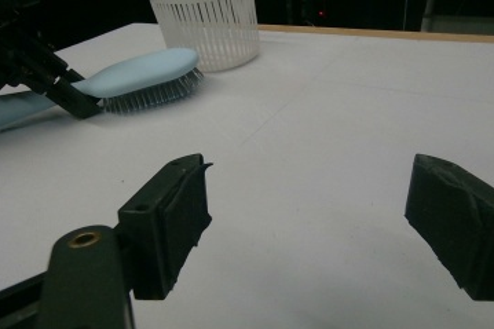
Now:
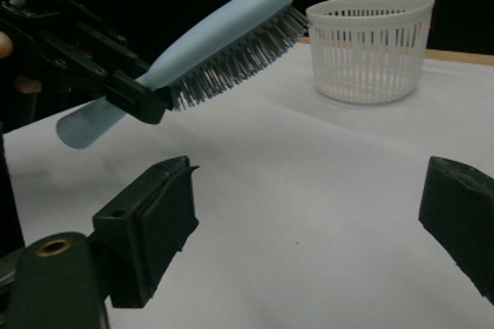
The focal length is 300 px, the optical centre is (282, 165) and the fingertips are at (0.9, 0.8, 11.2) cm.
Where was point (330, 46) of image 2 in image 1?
[175, 25]
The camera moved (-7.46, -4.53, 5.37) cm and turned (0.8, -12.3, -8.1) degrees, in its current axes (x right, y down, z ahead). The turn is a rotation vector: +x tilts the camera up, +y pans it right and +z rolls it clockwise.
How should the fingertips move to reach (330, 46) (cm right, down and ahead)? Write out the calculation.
Match in image 1: (175, 25)
Lens distortion: small
Corrected for the turn = (175, 25) rotated by (-0.8, 12.3, 8.1) degrees = (263, 27)
Parallax in x = 263 - 330 = -67 px
Pixels from centre = 263 - 282 = -19 px
Depth = (focal length * move right - pixels from centre * move ahead) / parallax = (300 * (-7.46) - (-19) * 5.37) / (-67) = (-2238 - (-102.03)) / (-67) = -2135.97 / (-67) = 31.9 cm
Right of the camera ≈ 5.2 cm
Down from the camera ≈ -12.8 cm
Offset = (right, down, depth) - fingertips = (5.2, -12.8, 31.9) - (0.9, 0.8, 11.2) = (4.3, -13.6, 20.7) cm
Between the fingers? no
